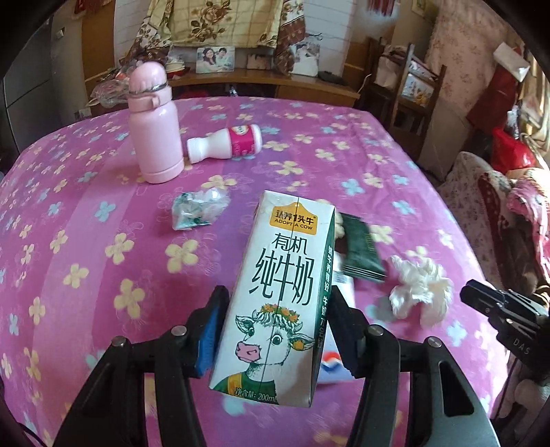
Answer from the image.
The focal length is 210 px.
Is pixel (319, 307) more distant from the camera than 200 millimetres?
No.
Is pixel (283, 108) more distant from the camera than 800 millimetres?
No.
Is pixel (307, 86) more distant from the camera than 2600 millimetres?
No.
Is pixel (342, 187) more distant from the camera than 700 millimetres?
No.
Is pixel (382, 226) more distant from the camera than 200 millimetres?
Yes.
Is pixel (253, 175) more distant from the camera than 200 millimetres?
Yes.
